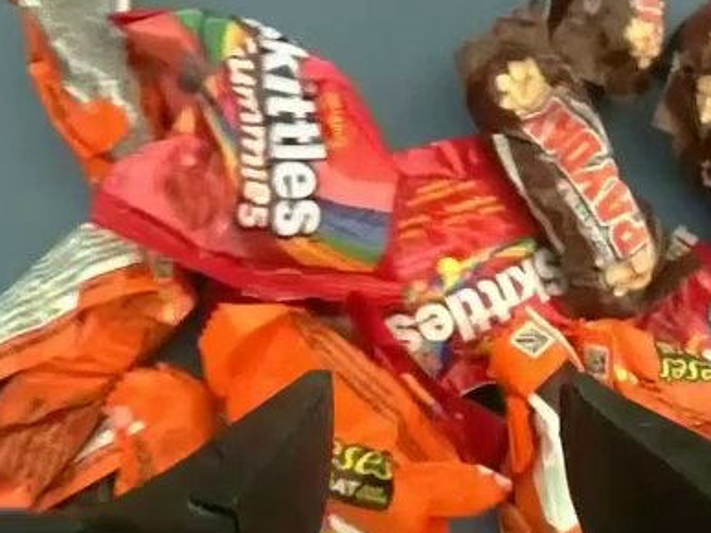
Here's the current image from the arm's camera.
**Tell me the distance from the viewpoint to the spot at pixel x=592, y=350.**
14.1 cm

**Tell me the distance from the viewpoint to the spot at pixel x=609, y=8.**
18.1 cm

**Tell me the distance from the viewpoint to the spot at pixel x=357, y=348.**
13.3 cm

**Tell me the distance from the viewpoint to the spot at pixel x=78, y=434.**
13.3 cm

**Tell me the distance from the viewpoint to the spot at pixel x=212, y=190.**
13.7 cm

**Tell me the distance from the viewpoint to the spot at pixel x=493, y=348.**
14.2 cm

